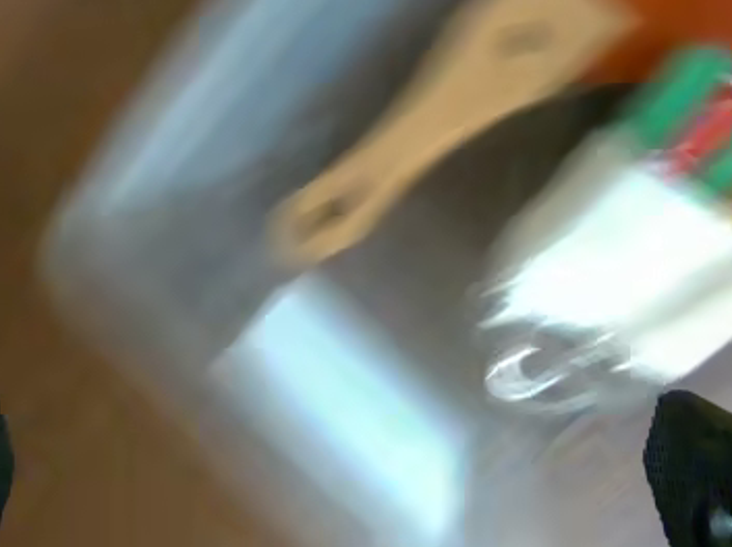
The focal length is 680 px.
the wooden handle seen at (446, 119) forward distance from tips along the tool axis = 122 millimetres
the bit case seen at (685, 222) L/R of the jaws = Right
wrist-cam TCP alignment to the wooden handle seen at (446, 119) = Right 34 millimetres, up 2 millimetres
